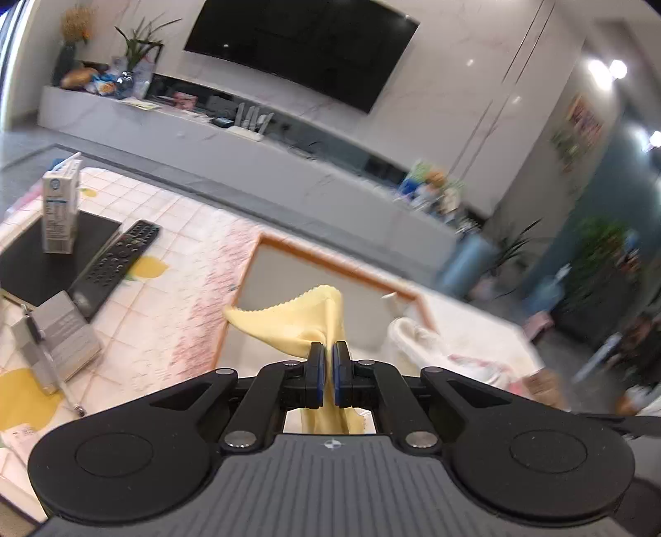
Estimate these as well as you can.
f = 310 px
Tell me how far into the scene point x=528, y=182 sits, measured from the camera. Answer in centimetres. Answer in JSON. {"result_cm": 195.3}
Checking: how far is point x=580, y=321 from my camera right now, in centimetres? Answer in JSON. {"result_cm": 236.1}
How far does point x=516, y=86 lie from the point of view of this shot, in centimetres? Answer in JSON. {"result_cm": 155.5}
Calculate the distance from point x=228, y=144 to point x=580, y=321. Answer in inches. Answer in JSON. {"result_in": 134.6}
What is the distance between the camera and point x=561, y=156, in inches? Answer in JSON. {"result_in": 71.7}
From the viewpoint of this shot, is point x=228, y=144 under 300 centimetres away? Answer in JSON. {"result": true}
